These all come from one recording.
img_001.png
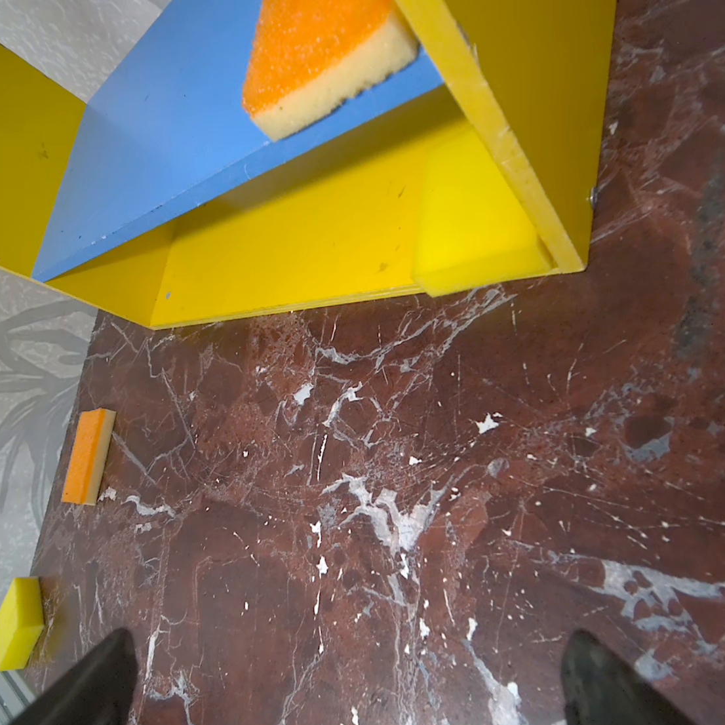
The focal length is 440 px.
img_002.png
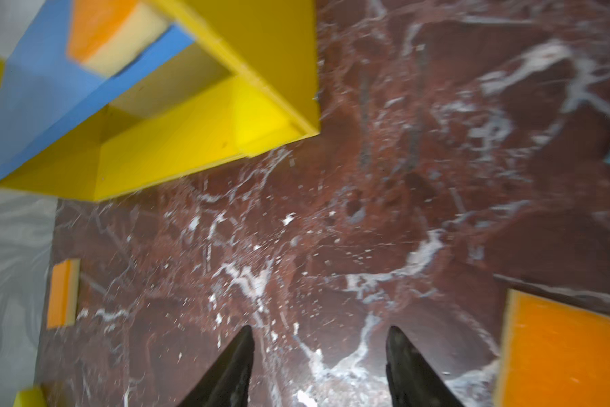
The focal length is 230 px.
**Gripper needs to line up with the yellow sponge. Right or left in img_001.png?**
right

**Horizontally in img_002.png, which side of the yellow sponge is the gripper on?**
right

